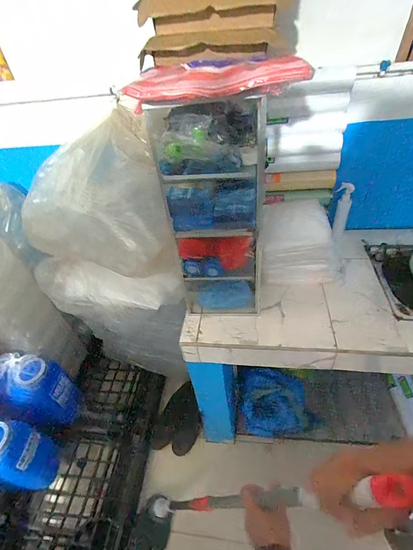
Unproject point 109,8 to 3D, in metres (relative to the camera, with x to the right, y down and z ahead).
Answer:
(-0.338, -0.931, 1.006)

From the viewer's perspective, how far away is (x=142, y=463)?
1457 mm

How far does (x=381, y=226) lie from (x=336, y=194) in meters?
0.277

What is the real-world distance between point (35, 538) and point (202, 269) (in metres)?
1.379

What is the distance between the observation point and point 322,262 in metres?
0.986

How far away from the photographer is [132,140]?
100.4cm

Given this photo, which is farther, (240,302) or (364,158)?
(364,158)

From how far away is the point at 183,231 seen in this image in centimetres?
76.4

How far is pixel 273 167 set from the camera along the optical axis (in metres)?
1.102

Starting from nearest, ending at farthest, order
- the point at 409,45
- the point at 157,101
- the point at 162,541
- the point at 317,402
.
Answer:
1. the point at 157,101
2. the point at 409,45
3. the point at 162,541
4. the point at 317,402

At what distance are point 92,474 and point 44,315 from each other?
0.774 metres

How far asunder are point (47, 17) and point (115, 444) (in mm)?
1989

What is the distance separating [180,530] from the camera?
4.015 ft

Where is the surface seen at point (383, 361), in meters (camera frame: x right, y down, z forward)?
(0.508, 0.247, 0.825)

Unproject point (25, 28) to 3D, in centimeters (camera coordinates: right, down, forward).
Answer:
(-84.9, -115.4, 134.8)

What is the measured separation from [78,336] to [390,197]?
5.210 feet

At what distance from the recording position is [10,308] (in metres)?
1.234

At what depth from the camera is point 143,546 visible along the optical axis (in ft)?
3.882

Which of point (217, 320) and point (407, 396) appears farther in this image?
point (407, 396)

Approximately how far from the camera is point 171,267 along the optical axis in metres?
0.916

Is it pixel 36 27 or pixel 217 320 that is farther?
pixel 36 27

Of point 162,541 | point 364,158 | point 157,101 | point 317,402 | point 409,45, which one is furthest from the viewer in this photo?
point 317,402

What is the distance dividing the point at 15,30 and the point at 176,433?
2.175 metres
